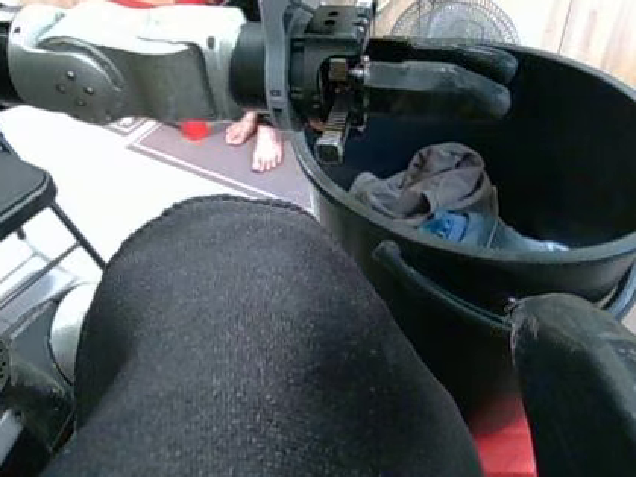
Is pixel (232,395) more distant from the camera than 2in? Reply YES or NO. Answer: YES.
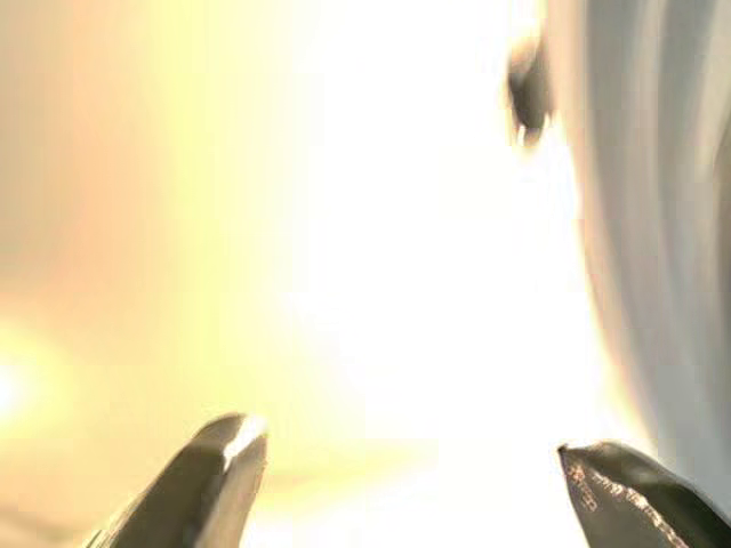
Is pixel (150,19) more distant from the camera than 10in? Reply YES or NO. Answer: NO.
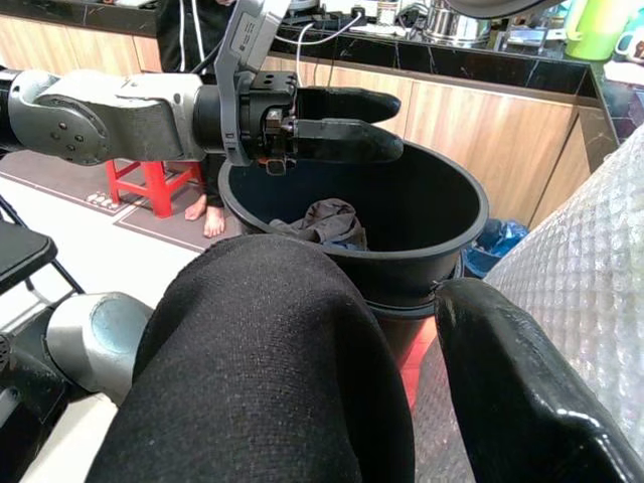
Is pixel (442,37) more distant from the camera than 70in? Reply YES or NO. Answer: NO.
